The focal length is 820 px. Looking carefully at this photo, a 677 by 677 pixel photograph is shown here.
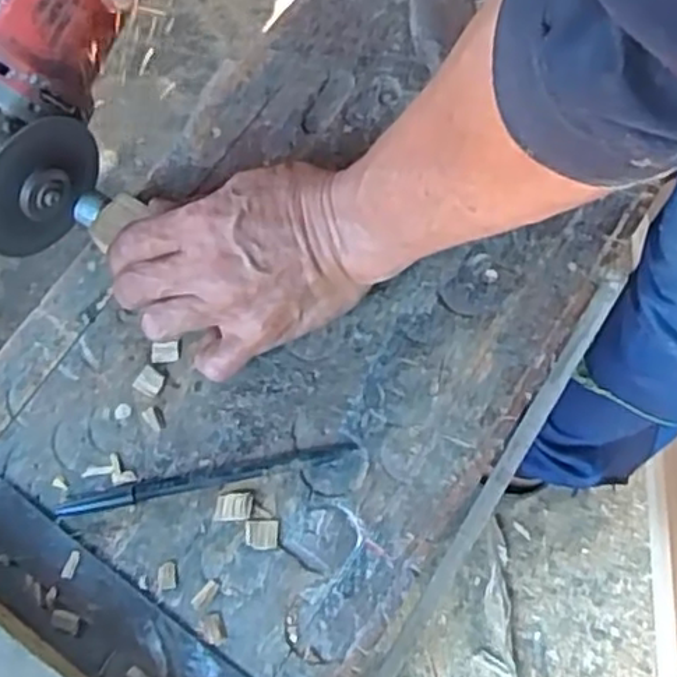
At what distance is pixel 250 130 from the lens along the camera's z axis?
0.496m

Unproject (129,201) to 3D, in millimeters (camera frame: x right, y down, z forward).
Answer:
(-116, -76, 454)

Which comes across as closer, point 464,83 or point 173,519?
point 464,83

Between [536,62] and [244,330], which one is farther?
[244,330]

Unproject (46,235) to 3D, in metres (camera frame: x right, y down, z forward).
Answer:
(-0.161, -0.057, 0.448)

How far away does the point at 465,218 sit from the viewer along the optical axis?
1.028ft

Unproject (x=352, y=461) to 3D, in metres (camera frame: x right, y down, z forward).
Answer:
(0.007, 0.064, 0.428)

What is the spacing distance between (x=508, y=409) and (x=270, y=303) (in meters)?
0.138

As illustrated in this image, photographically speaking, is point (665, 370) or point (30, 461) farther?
point (665, 370)

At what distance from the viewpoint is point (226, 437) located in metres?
0.433

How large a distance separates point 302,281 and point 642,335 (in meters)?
0.256

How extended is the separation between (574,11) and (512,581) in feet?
2.431

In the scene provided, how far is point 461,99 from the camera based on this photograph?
27.7 cm

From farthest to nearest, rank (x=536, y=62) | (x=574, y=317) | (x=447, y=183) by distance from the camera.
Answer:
(x=574, y=317), (x=447, y=183), (x=536, y=62)

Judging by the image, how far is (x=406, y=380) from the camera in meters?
0.441

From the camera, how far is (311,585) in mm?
407

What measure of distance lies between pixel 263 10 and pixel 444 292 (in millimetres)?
797

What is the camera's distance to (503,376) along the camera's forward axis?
43.9cm

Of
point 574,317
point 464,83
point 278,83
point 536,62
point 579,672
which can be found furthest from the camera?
point 579,672

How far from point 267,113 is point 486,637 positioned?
585 mm

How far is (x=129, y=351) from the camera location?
1.480 ft

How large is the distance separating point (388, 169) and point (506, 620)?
625 mm

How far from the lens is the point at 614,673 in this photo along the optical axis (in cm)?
82.6
